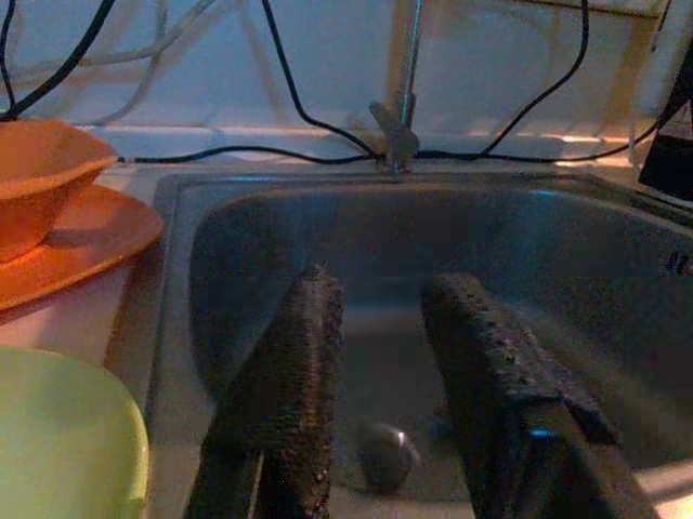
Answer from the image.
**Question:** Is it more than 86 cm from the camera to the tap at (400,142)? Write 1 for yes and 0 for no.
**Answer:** 0

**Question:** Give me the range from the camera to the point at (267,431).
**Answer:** 5.8 cm.

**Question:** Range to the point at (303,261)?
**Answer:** 41.3 cm.

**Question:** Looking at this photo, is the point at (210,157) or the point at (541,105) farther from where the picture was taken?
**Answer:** The point at (541,105).

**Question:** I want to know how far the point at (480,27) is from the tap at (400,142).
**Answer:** 17.9 cm.

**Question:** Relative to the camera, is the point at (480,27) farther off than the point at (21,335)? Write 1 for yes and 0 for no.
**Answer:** 1

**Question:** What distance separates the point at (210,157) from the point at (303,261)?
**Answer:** 16.3 cm.

